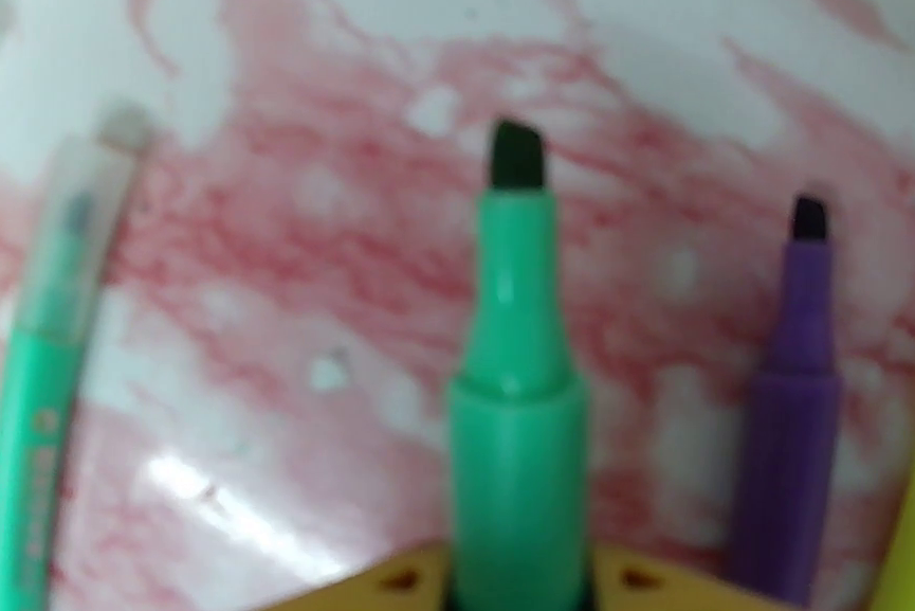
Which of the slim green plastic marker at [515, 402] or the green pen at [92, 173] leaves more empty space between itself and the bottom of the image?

the green pen

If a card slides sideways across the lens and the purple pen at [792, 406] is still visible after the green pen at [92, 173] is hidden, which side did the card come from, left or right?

left

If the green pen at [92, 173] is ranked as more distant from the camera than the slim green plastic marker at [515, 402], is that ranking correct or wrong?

correct

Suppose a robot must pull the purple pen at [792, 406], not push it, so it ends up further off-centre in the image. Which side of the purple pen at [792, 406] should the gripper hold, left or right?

right

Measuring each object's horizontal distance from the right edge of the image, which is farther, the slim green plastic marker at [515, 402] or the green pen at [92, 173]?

the green pen

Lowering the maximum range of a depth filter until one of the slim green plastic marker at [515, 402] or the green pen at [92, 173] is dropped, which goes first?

the green pen

